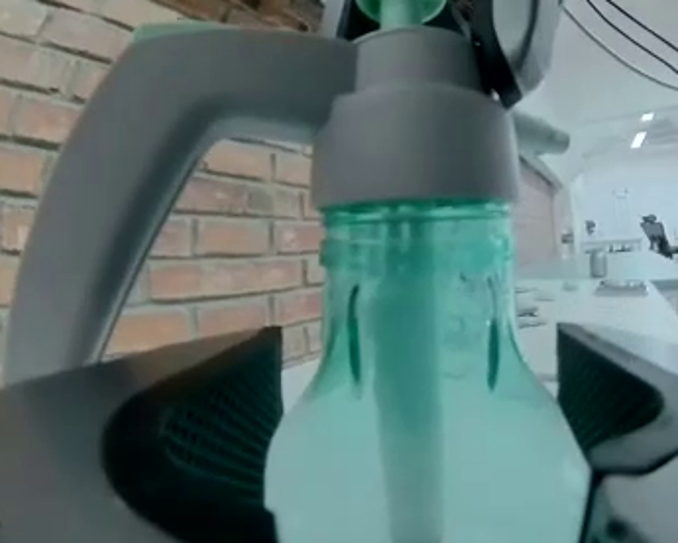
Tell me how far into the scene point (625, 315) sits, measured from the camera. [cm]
about 46.5 centimetres
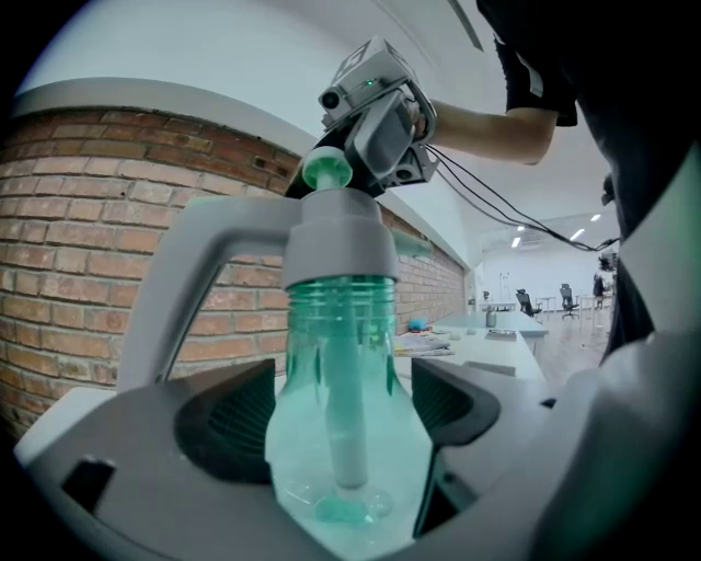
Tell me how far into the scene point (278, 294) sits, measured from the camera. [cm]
about 43.6 centimetres
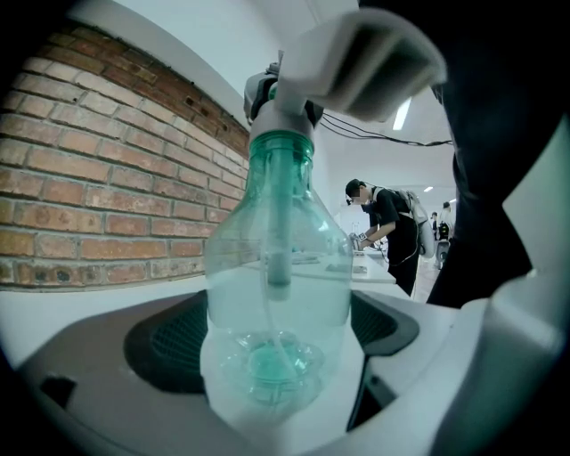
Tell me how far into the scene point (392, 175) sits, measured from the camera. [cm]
about 260.7 centimetres
